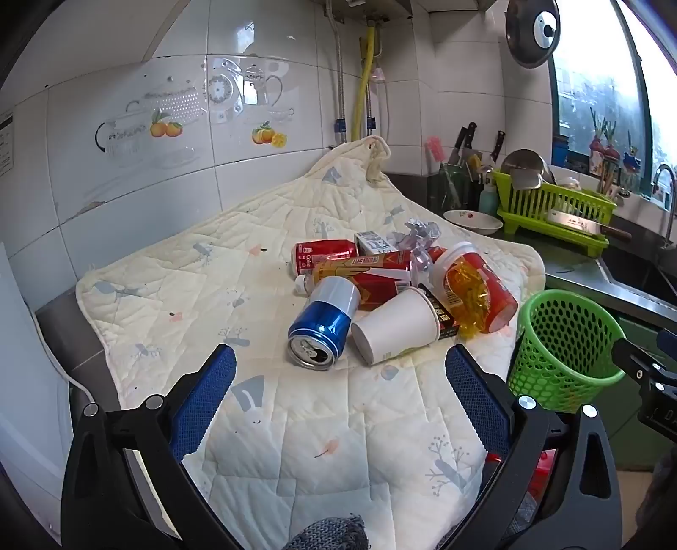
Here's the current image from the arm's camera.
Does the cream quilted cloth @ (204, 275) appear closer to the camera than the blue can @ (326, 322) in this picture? nope
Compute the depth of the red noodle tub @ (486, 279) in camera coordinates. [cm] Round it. 31 cm
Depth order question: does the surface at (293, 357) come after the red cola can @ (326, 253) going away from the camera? nope
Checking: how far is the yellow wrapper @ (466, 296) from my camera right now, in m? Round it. 0.30 m
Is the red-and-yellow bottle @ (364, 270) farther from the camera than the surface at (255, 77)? nope
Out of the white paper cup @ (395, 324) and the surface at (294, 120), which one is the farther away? the surface at (294, 120)
